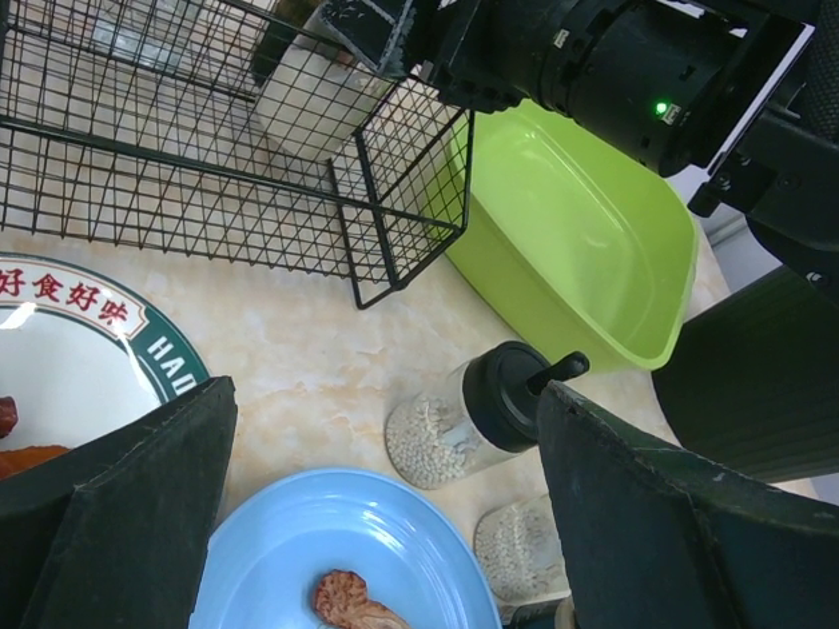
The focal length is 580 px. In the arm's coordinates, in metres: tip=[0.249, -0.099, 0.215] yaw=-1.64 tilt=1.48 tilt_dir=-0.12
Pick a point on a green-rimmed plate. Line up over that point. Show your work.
Green-rimmed plate: at (78, 350)
Spot straight below the gripper: (168, 551)
Error right in the picture: about -0.070 m
Error up in the picture: about 0.091 m
Picture right, in the arm's axes = (cos(yaw), sin(yaw)) = (cos(-1.64), sin(-1.64)) = (-0.069, -0.998)
Picture up, in the arm's axes = (-sin(yaw), cos(yaw)) = (0.998, -0.069)
Move = error right * picture right + error up * picture up = -0.070 * (-0.069, -0.998) + 0.091 * (0.998, -0.069) = (0.096, 0.064) m
New position = tip + move = (0.249, -0.099) + (0.096, 0.064) = (0.345, -0.035) m
Length of the move = sqrt(0.096^2 + 0.064^2) = 0.115 m
Lined up before the move (within 0.02 m)? 0.115 >= 0.02, so no
